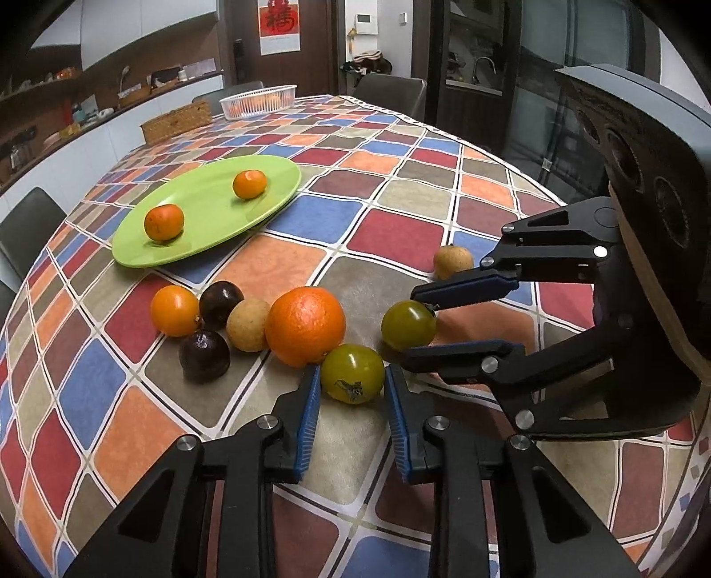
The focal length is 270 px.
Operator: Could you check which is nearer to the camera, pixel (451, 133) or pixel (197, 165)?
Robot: Going with pixel (197, 165).
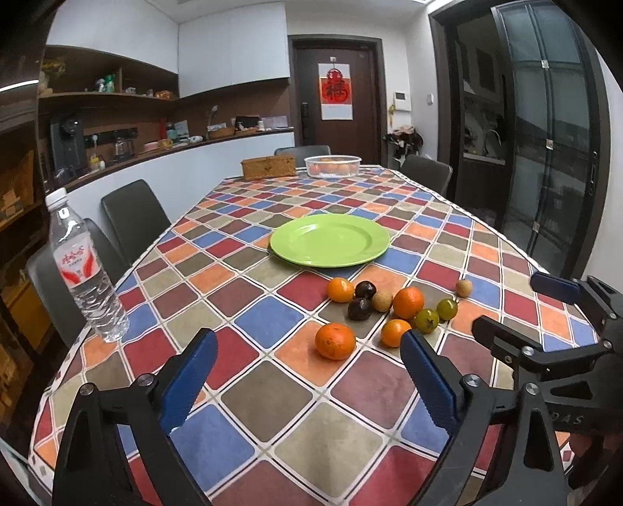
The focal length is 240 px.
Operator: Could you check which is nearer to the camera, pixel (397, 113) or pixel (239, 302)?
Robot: Going with pixel (239, 302).
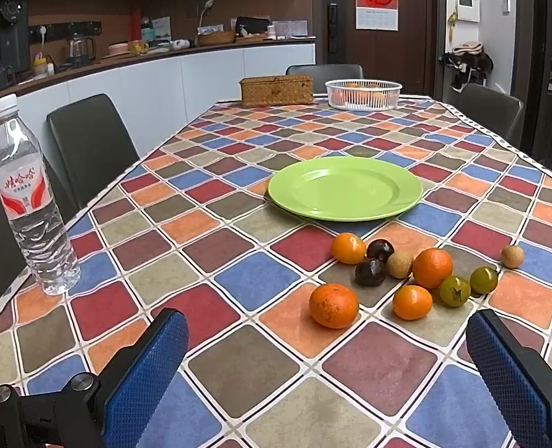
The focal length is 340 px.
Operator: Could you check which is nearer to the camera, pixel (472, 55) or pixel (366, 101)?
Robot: Going with pixel (366, 101).
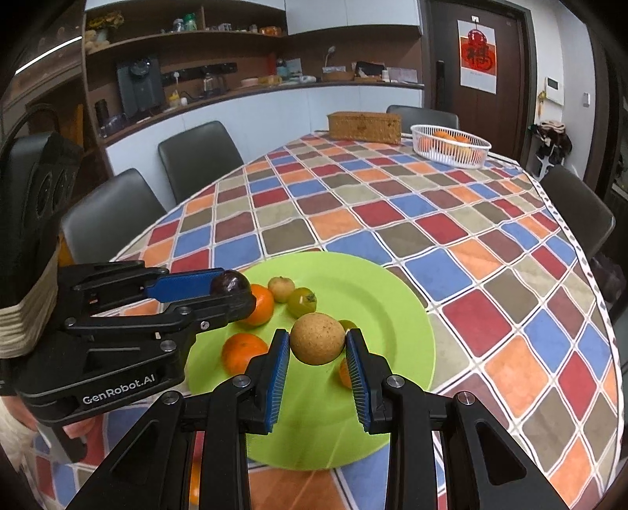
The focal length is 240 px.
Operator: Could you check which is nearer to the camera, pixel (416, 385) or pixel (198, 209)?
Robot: Going with pixel (416, 385).
